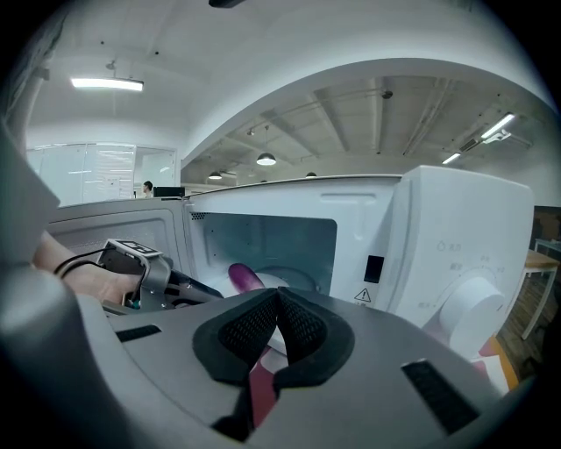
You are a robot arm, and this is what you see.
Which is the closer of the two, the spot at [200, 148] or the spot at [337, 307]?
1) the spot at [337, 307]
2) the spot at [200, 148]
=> 1
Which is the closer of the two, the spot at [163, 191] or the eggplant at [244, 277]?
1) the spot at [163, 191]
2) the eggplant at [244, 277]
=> 2
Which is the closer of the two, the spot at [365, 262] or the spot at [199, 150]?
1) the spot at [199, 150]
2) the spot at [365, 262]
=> 2
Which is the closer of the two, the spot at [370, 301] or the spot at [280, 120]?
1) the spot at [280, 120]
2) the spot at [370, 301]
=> 2
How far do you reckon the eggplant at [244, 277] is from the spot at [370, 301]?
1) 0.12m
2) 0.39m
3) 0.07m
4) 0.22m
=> 4
